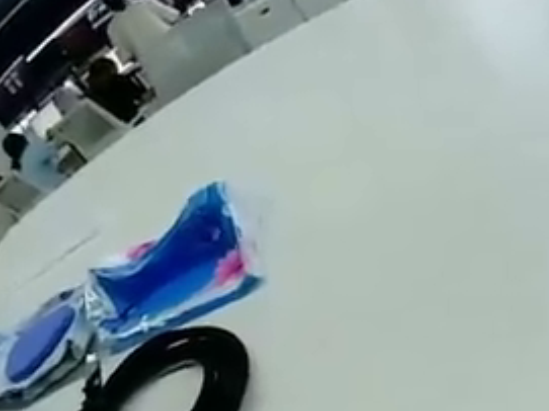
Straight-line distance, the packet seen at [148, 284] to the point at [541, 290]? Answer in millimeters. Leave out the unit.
247

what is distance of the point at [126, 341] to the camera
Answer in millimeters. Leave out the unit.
267

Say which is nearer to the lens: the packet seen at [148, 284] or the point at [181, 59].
packet seen at [148, 284]

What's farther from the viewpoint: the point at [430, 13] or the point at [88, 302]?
point at [430, 13]

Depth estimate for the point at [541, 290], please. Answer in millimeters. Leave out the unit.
142

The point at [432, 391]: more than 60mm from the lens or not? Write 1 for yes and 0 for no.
1

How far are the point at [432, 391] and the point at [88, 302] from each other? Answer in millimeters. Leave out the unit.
249

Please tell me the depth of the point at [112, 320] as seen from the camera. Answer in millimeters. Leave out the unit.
284

